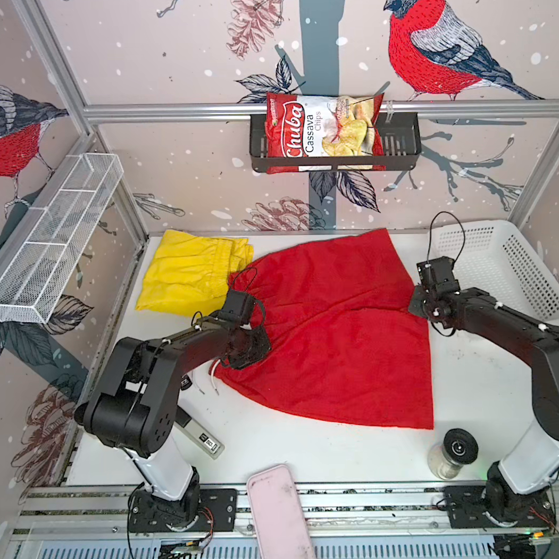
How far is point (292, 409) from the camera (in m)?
0.87
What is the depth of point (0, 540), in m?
0.70
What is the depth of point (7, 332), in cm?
73.4
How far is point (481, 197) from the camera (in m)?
1.22
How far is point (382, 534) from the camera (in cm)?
72.5
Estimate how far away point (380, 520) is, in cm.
73.2
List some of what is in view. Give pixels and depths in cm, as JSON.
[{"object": "grey white remote device", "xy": [195, 432], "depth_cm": 80.5}, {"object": "jar with black lid", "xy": [457, 448], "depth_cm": 71.3}, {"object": "red cassava chips bag", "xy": [307, 132], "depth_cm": 91.4}, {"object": "pink silicone case", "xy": [282, 531], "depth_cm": 70.3}]
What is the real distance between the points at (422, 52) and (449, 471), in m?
0.91
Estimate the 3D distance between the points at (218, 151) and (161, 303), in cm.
44.6
